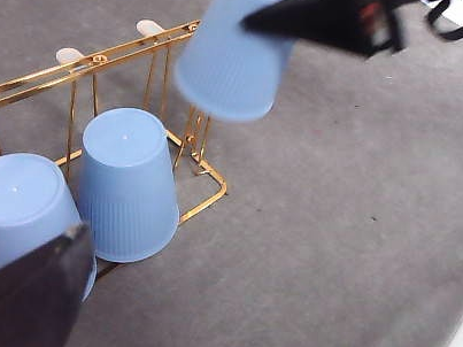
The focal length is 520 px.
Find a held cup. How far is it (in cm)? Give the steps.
Pixel: (236, 43)
Edges: (204, 15), (289, 58)
Size in pixels = √((289 − 204)² + (58 − 15)²) = 95 px
Real size ≈ 6.5 cm
Distance from the camera = focal length × real size / size in pixels = 520 × 6.5 / 95 = 35.6 cm
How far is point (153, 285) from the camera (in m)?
0.46
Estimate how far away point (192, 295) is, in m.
0.46
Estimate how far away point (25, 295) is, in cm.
9.6
